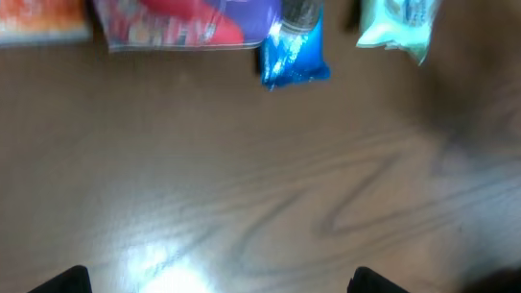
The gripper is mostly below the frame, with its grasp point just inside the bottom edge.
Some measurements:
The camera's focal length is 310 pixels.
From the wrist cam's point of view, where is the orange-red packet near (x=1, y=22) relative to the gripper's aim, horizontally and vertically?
13.4 cm to the left, then 7.2 cm up.

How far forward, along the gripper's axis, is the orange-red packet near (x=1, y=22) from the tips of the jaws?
Roughly 14.1 cm.

